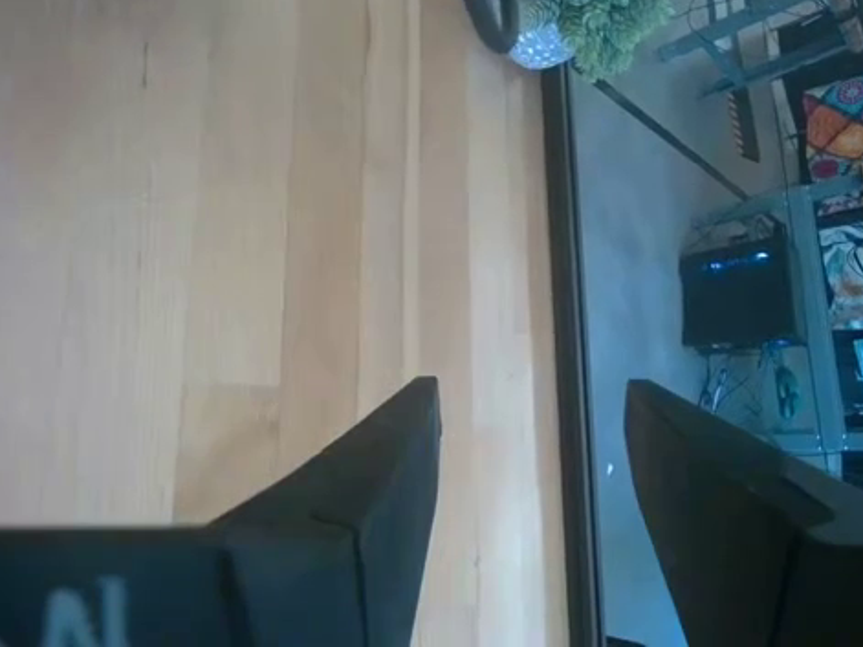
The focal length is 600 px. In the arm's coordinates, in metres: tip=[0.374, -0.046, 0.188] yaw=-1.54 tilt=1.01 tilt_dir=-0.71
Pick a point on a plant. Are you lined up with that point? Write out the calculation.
Plant: at (603, 15)
Going straight down, the gripper lands at: (141, 464)
Gap right in the image ≈ 0.213 m
Gap up in the image ≈ 0.315 m
Image right, in the arm's axes = (cos(yaw), sin(yaw)) = (cos(-1.54), sin(-1.54)) = (0.031, -1.000)
Image up, in the arm's axes = (-sin(yaw), cos(yaw)) = (1.000, 0.031)
Move = gap right × image right + gap up × image up = 0.213 × (0.031, -1.000) + 0.315 × (1.000, 0.031) = (0.322, -0.203) m
Target = tip + move = (0.374, -0.046) + (0.322, -0.203) = (0.696, -0.249) m
Distance to move = √(0.322² + (-0.203)²) = 0.381 m
Lined up (within 0.02 m)? 0.381 ≥ 0.02, so no
